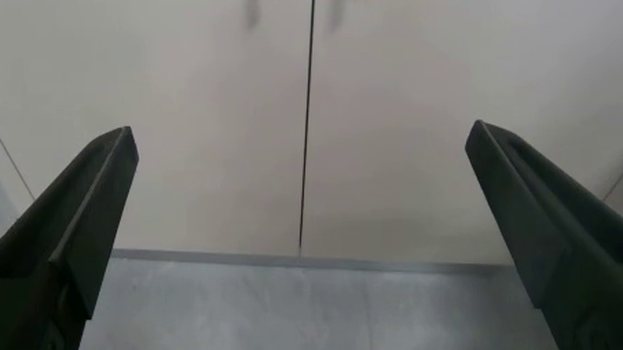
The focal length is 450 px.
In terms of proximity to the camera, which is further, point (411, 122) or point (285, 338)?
point (285, 338)

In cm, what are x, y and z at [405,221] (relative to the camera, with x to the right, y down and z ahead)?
(14.3, 7.1, 70.7)

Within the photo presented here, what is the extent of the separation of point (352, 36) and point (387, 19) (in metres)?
0.037

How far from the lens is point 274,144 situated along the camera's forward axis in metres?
0.571

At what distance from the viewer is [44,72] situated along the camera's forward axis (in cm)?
47.0

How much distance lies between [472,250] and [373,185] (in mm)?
254

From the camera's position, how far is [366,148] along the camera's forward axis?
58.1 centimetres

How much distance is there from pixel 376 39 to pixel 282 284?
0.554 metres

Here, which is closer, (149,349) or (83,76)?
(83,76)

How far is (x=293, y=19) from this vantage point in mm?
441

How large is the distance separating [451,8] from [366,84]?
11.6 cm

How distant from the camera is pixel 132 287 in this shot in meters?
0.839

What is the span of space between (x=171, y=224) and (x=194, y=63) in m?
0.313

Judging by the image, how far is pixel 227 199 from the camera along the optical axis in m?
0.652

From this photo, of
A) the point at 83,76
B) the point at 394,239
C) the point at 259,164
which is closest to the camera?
the point at 83,76

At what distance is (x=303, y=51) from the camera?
0.468 metres

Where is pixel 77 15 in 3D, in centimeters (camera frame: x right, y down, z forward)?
(-23.7, -16.2, 42.3)

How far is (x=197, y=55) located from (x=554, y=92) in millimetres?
403

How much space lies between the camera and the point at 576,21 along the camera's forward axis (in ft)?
1.495

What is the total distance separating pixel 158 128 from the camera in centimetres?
54.0

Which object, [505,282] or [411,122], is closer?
[411,122]

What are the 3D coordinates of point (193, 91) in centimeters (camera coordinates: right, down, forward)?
(-13.7, -9.8, 50.2)

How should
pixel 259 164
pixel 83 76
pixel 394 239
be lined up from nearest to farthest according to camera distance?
pixel 83 76 → pixel 259 164 → pixel 394 239
